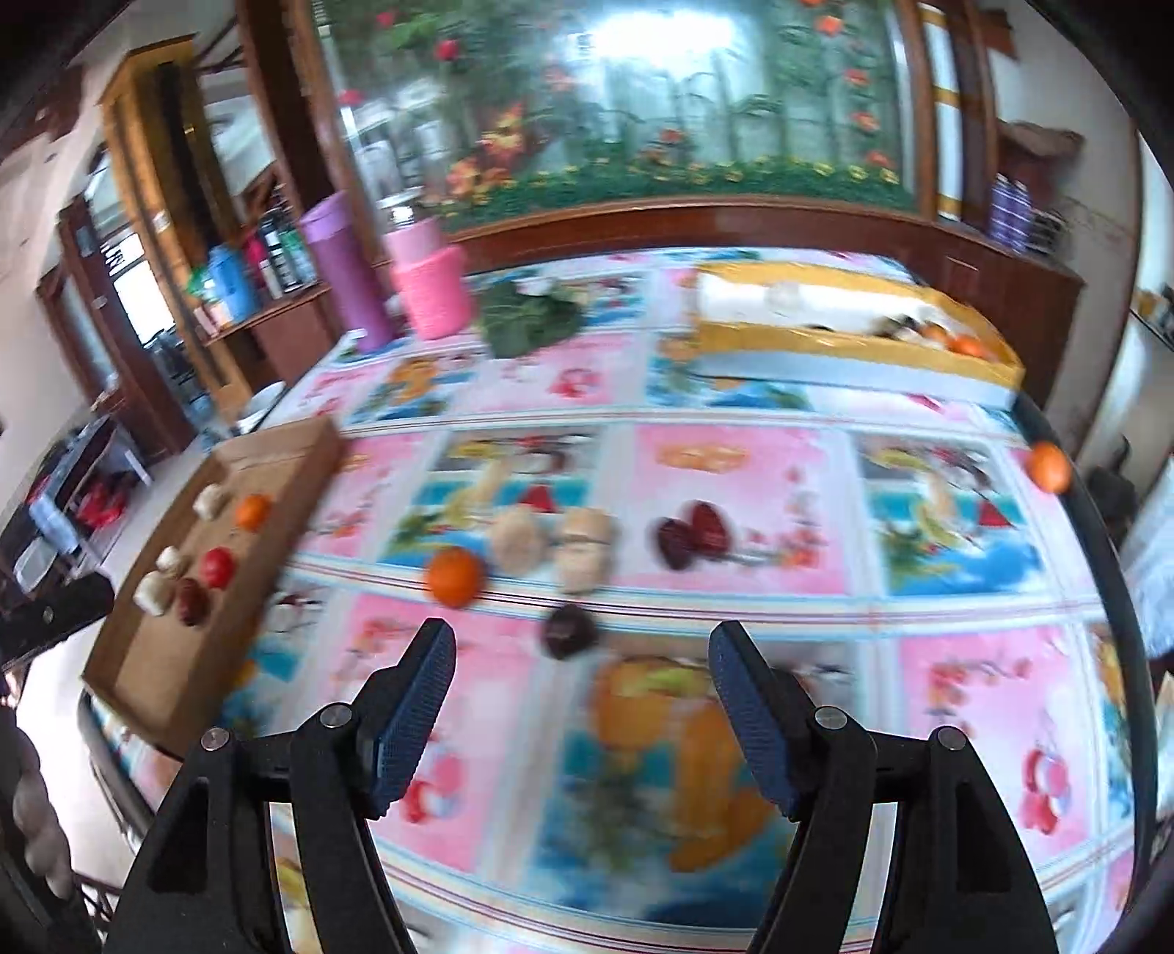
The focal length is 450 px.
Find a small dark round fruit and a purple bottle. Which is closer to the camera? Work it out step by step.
Small dark round fruit: at (674, 538), depth: about 21.4 cm
Purple bottle: at (328, 230), depth: about 40.3 cm
Comparison: 21.4 < 40.3
Closer: small dark round fruit
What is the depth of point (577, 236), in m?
1.127
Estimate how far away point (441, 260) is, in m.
0.431
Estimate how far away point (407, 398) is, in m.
0.403
